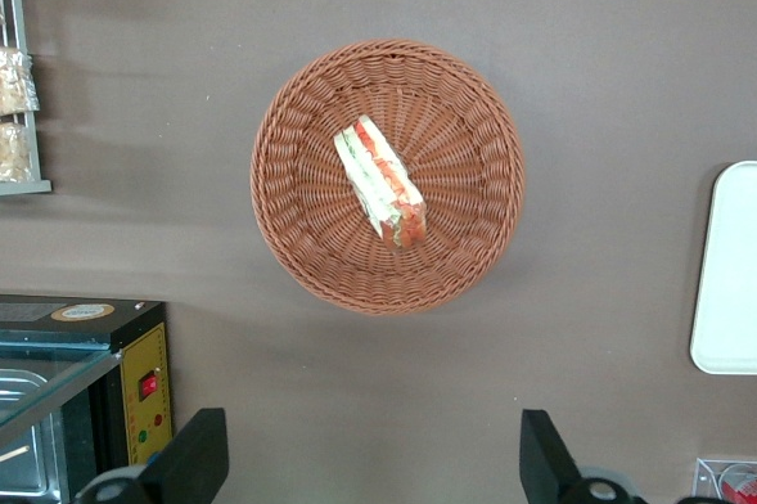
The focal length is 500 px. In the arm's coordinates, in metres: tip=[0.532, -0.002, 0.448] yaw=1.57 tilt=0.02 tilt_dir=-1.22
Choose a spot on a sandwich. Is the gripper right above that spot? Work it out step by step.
Sandwich: at (379, 181)
Where the gripper would land: (407, 246)
Offset right in the picture ≈ -0.026 m
Offset up in the picture ≈ 0.068 m
Picture right, in the arm's axes = (cos(yaw), sin(yaw)) = (cos(1.57), sin(1.57)) = (0.001, 1.000)
Picture up, in the arm's axes = (-sin(yaw), cos(yaw)) = (-1.000, 0.001)
Move = offset right × picture right + offset up × picture up = -0.026 × (0.001, 1.000) + 0.068 × (-1.000, 0.001) = (-0.068, -0.026) m
New position = tip + move = (0.532, -0.002) + (-0.068, -0.026) = (0.464, -0.028) m
Distance to move = √((-0.068)² + (-0.026)²) = 0.073 m
Lined up (within 0.02 m)? 0.073 ≥ 0.02, so no
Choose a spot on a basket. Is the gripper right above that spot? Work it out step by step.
Basket: at (476, 251)
Where the gripper would land: (407, 246)
Offset right in the picture ≈ 0.077 m
Offset up in the picture ≈ -0.012 m
Picture right, in the arm's axes = (cos(yaw), sin(yaw)) = (cos(1.57), sin(1.57)) = (0.001, 1.000)
Picture up, in the arm's axes = (-sin(yaw), cos(yaw)) = (-1.000, 0.001)
Move = offset right × picture right + offset up × picture up = 0.077 × (0.001, 1.000) + (-0.012) × (-1.000, 0.001) = (0.012, 0.077) m
New position = tip + move = (0.532, -0.002) + (0.012, 0.077) = (0.544, 0.075) m
Distance to move = √(0.012² + 0.077²) = 0.078 m
Lined up (within 0.02 m)? 0.078 ≥ 0.02, so no
